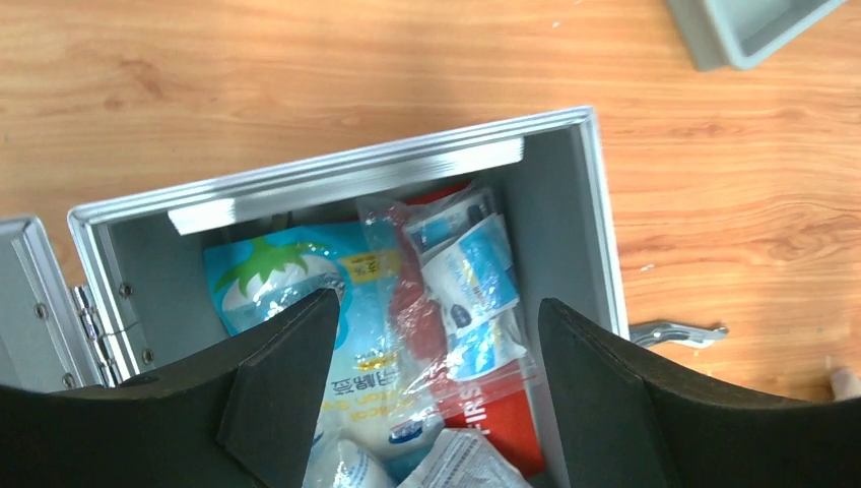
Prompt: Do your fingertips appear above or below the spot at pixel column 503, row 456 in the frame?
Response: Above

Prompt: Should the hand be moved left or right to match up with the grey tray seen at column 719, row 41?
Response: Right

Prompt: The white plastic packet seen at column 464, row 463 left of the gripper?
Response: Nope

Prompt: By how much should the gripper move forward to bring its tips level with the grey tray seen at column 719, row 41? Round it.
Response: 7 inches

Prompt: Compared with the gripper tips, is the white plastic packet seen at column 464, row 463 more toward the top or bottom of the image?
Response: Bottom

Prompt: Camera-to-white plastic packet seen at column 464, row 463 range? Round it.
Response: 10 inches

